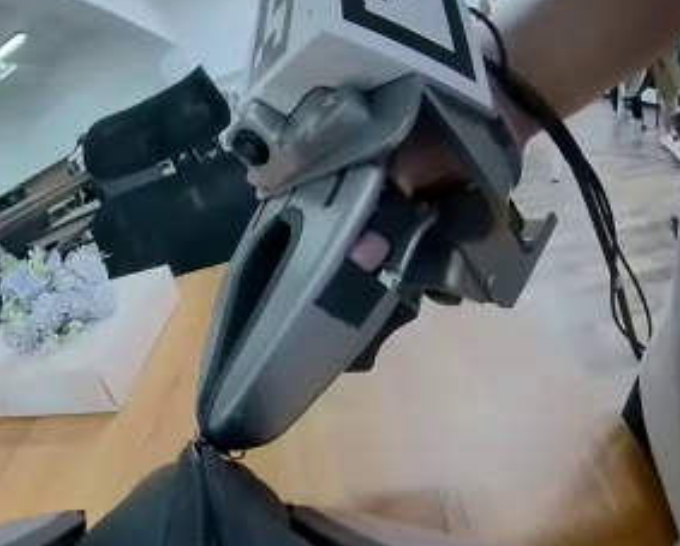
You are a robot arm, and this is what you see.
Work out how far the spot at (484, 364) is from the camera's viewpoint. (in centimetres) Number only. 30.6
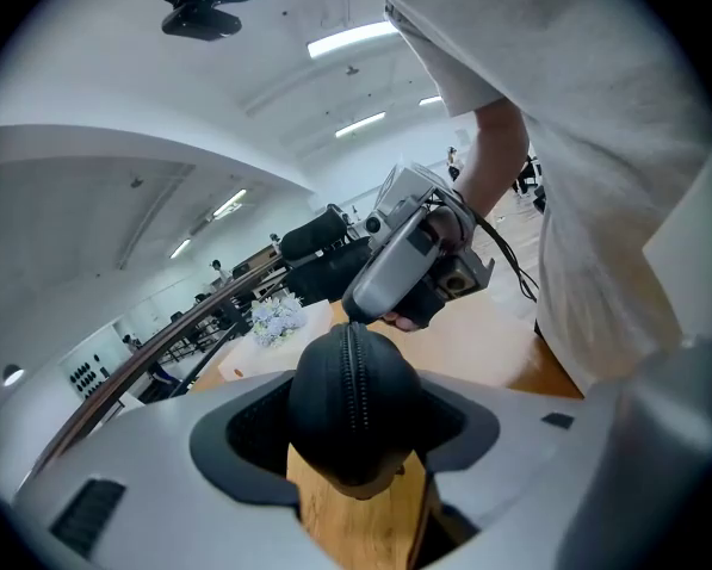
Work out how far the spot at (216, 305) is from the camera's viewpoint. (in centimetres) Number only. 86.3
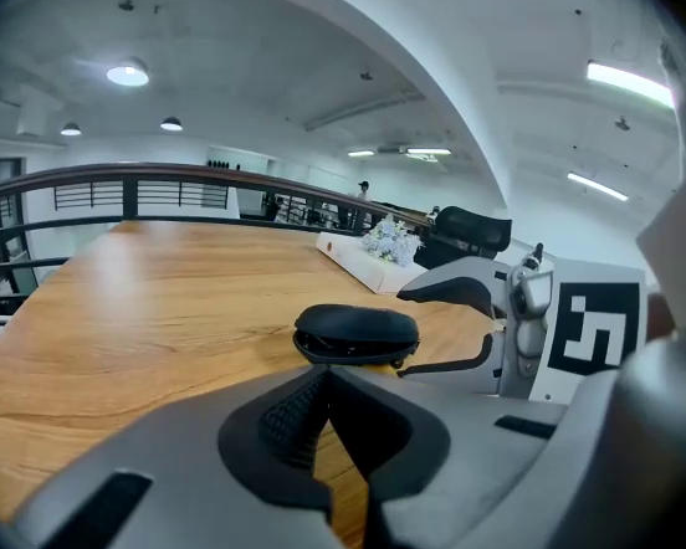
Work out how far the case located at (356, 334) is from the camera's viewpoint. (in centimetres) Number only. 19.3
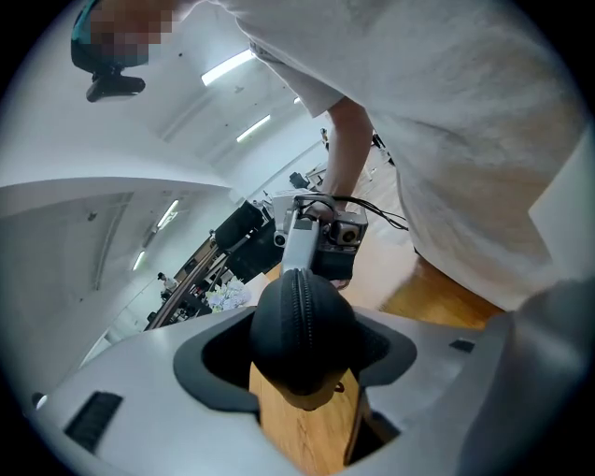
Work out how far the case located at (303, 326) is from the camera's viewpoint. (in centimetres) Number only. 6.3
